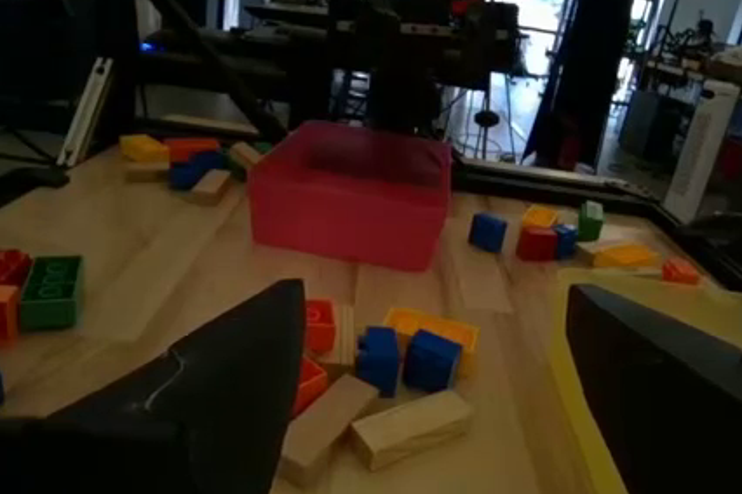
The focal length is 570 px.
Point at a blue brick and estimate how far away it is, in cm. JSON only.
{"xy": [436, 352], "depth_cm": 35.3}
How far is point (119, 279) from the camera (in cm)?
43.8
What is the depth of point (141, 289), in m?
0.427
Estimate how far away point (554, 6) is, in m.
3.942
